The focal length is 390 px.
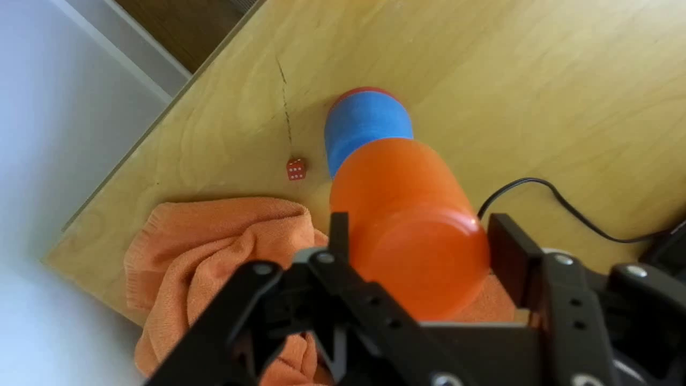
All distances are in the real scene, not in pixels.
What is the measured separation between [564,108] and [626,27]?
7.4cm

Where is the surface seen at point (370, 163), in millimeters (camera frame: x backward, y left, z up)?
(-198, -12, 15)

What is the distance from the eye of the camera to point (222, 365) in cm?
8.1

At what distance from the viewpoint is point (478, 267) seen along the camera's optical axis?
0.158m

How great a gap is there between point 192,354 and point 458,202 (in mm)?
113

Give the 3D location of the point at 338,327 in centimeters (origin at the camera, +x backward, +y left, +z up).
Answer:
(-10.1, 0.2, -3.4)

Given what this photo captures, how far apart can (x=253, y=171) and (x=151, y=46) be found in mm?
877

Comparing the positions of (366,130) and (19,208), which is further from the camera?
(19,208)

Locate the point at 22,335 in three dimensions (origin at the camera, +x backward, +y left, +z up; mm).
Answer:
(-427, 351, -153)

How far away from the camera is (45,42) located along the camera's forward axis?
74.8cm

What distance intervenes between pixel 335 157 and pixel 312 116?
3.75 inches

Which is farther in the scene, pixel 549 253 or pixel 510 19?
pixel 510 19

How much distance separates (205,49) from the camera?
1.084m

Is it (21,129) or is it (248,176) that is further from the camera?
(21,129)

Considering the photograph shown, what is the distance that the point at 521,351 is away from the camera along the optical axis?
8.7 cm

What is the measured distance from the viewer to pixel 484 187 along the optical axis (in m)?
0.381

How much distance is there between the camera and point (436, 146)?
363 mm

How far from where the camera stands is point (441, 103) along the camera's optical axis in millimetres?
344

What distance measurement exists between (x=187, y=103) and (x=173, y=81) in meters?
0.766

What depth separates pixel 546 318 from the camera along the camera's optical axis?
0.092 meters

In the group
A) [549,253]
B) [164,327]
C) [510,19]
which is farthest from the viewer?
[164,327]

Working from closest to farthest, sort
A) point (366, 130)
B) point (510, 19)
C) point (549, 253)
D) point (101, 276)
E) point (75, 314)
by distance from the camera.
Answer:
point (549, 253)
point (366, 130)
point (510, 19)
point (101, 276)
point (75, 314)

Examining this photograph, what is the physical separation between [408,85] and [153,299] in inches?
13.82
